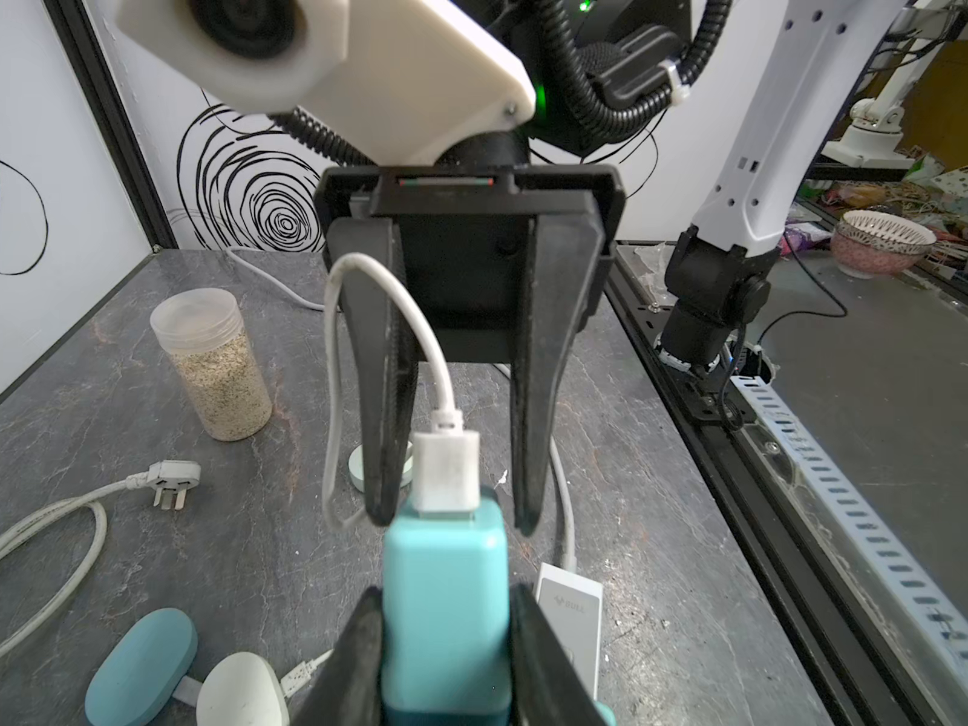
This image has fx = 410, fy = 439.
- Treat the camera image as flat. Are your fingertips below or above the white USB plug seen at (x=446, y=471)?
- The fingertips appear below the white USB plug seen at (x=446, y=471) in the camera image.
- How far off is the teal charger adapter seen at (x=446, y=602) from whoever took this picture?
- Maybe 8 centimeters.
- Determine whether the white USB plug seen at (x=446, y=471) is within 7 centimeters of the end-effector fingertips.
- Yes
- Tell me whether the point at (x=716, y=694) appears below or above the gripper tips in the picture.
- The point at (x=716, y=694) appears below the gripper tips in the picture.
